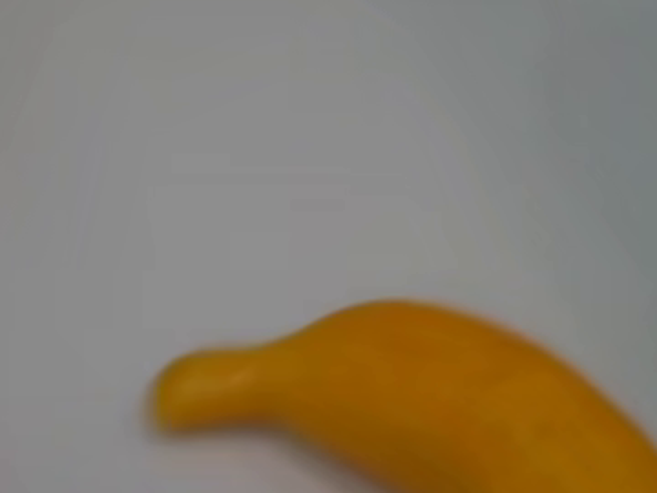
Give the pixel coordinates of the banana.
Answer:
(533, 490)

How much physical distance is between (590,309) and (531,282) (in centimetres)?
1.6

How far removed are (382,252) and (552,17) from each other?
11.9 centimetres

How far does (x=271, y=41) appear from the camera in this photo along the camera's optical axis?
1.170ft

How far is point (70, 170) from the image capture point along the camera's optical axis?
1.037ft

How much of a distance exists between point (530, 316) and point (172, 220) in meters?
0.10

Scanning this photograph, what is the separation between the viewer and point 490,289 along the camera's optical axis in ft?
0.92

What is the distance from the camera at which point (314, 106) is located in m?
0.33

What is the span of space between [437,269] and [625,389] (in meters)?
0.06

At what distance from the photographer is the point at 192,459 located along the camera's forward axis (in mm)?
253

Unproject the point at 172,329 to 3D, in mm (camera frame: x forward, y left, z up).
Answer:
(276, 38, -20)

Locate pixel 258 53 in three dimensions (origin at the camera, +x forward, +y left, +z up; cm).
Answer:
(35.2, 2.2, 6.1)

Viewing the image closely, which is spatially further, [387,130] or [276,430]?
[387,130]

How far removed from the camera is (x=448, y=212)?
0.30m

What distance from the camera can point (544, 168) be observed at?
308 millimetres

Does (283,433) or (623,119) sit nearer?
(283,433)

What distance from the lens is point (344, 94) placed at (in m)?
0.34
